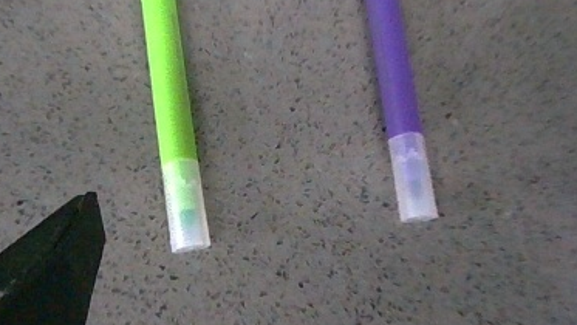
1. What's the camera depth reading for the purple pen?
Estimated at 28.7 centimeters.
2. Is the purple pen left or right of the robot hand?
Easy: right.
